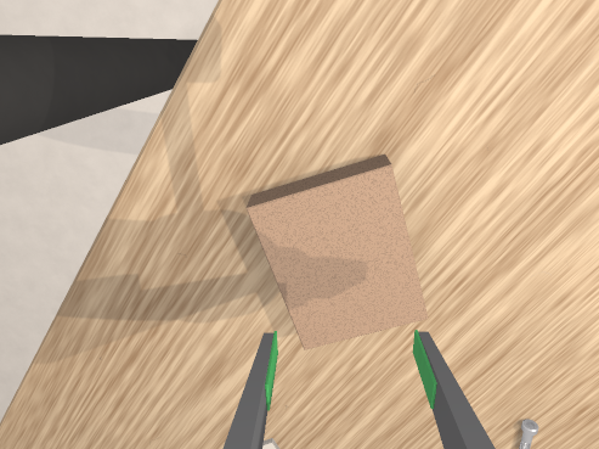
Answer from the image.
Can you tell me how I should move the hand, sideways, vertically and forward or back, to get to the bolt, in meters? Format: JSON Count right and up and forward as positive.

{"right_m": 0.160, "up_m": -0.167, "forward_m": 0.101}

How far ahead of the fingertips is the surface at (399,439), measured along the gripper's pointing direction, in meters? Format: JSON

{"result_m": 0.110}

How deep is the box seen at (340,252) relative to the fingertips, in the gripper's pointing direction, in meters? Format: JSON

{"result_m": 0.075}

Relative to the gripper, how far over to the left or right is the surface at (399,439), in meters? Format: JSON Count right as positive.

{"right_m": 0.057}

